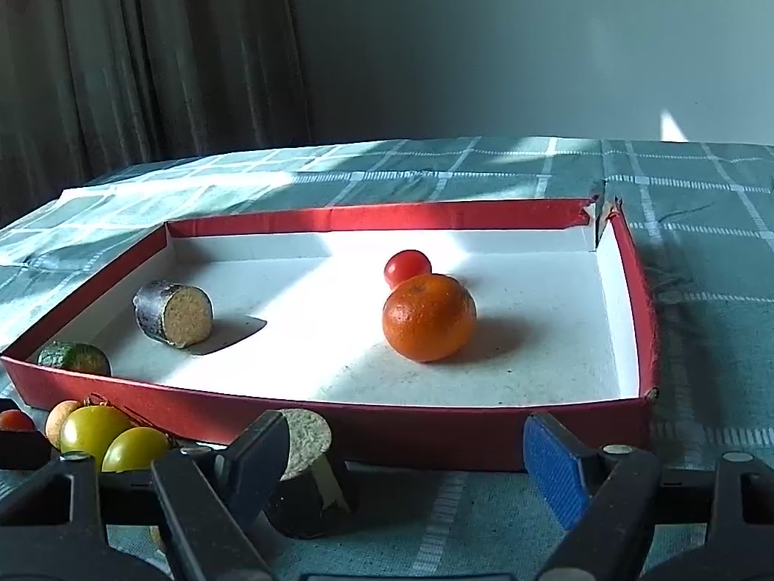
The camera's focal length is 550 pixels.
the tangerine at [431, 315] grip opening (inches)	1.7
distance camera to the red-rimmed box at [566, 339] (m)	0.258
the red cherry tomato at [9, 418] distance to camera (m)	0.210
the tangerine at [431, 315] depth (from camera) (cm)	24.5
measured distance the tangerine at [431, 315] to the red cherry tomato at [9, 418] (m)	0.212
